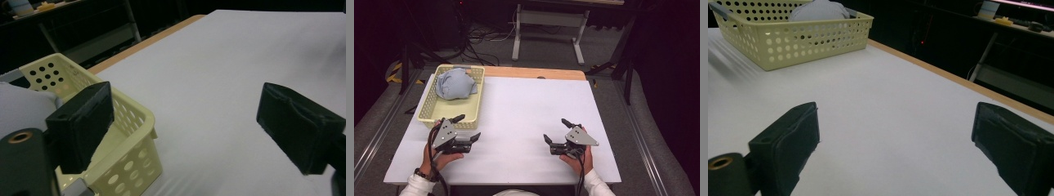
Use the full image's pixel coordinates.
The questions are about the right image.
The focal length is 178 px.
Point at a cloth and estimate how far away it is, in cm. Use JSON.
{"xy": [818, 11], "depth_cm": 42.9}
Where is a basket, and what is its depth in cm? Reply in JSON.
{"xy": [798, 41], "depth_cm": 32.6}
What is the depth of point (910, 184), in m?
0.18
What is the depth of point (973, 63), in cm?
161.2
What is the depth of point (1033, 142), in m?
0.06
